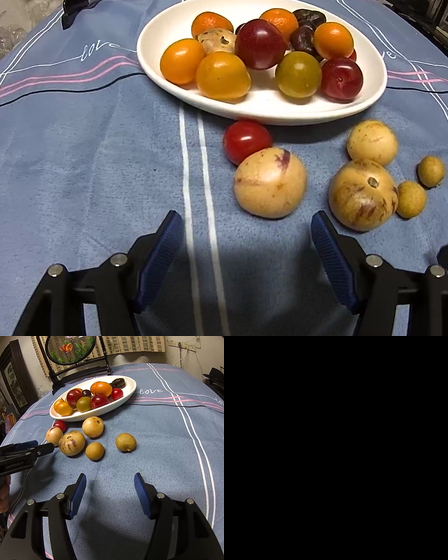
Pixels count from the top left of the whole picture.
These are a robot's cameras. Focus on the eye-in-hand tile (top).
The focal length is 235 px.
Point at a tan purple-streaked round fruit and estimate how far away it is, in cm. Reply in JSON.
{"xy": [270, 182], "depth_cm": 11.8}
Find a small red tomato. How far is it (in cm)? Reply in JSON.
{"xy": [247, 142], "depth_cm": 14.2}
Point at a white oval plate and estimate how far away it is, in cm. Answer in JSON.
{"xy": [169, 25], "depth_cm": 23.3}
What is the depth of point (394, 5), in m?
0.881
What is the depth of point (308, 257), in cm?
12.3
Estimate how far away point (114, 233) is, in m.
0.119
